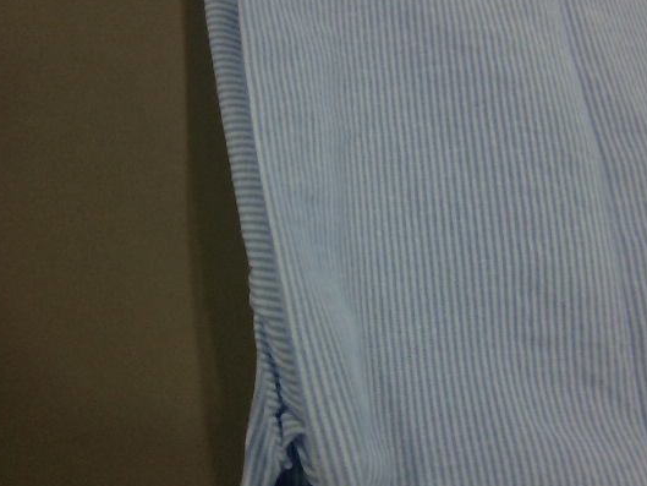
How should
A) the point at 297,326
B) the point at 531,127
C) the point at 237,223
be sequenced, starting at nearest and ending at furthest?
the point at 297,326 < the point at 237,223 < the point at 531,127

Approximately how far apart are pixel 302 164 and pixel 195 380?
0.072 metres

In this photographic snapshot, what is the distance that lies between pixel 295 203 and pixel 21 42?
0.335 ft

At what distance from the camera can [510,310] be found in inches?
7.30

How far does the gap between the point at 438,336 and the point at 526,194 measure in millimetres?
58

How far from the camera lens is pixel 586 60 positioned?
0.214 m

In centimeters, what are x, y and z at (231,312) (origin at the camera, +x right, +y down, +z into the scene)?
(-2.8, 2.1, 17.2)

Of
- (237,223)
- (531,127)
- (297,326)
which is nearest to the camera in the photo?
(297,326)

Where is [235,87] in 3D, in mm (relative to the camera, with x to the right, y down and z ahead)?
(-28, -50, 181)

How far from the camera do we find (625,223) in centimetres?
20.0

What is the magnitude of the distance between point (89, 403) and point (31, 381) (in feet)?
0.056

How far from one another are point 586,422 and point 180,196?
145 millimetres

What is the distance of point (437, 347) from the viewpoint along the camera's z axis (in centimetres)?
17.7

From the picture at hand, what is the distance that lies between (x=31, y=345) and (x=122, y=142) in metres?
0.066

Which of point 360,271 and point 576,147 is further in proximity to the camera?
point 576,147

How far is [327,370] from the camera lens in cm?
15.5

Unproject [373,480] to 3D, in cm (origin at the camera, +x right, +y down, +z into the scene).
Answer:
(1.3, 6.4, 15.5)

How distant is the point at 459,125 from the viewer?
0.196 metres

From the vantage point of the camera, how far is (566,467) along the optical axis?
173 mm

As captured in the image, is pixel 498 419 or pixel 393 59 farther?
pixel 393 59

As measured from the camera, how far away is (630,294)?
0.194 m

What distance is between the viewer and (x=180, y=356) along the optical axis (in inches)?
6.51

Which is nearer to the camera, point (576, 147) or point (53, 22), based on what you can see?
point (53, 22)
